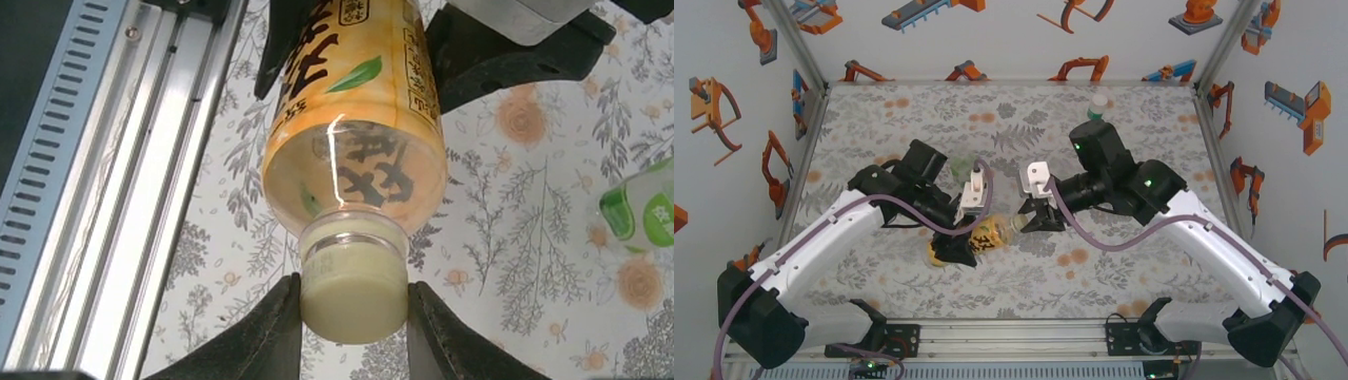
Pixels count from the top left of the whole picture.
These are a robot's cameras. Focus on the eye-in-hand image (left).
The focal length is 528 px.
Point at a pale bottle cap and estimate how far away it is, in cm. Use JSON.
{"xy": [356, 293], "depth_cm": 13.7}
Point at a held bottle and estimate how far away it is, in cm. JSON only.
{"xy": [357, 166], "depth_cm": 15.5}
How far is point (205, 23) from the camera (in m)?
0.44
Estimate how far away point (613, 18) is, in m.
0.50
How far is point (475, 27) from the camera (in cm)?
19.6
